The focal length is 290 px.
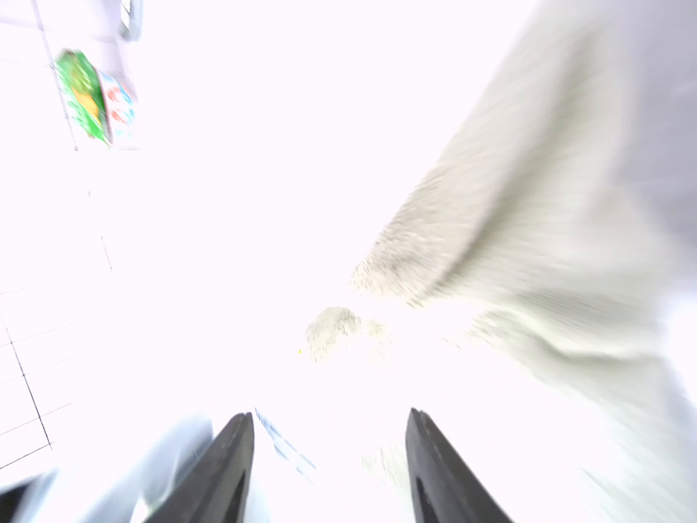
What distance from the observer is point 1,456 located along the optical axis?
1.616 feet

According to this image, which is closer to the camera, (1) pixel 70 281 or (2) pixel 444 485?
(2) pixel 444 485

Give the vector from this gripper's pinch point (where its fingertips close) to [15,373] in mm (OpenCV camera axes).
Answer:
(-606, 141, 405)

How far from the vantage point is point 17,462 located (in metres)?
0.507

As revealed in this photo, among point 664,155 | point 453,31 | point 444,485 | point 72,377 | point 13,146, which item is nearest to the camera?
point 444,485

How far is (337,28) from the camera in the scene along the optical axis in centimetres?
18.2

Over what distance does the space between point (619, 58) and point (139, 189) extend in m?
0.757

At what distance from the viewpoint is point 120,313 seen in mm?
608

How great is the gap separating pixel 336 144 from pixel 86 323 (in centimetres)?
67.3

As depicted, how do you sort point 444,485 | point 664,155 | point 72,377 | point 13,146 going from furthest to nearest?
point 72,377 > point 13,146 > point 664,155 > point 444,485

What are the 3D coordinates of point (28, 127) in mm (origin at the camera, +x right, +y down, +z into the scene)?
(-572, -224, 489)

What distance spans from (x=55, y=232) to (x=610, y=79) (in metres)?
0.774

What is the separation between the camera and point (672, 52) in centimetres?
9.9

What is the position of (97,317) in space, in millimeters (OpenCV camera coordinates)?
(-525, 110, 581)

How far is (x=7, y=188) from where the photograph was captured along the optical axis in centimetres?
47.6

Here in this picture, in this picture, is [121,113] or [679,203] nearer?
[679,203]

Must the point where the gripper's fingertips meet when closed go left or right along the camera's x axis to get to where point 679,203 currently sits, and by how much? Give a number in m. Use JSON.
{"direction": "right", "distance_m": 0.117}

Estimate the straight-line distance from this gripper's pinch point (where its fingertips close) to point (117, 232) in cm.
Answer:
70.6

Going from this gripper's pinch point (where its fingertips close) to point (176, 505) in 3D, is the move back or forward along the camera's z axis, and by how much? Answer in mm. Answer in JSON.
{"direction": "back", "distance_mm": 37}

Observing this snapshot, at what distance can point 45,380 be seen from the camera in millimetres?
531

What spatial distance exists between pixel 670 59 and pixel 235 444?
0.172 metres

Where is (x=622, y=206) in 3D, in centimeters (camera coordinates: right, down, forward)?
(10.1, -1.9, 11.5)

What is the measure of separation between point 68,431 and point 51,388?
0.303 feet

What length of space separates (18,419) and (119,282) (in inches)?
10.91

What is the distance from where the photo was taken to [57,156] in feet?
1.705

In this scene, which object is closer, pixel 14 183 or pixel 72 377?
pixel 14 183

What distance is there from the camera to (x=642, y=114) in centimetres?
10.6
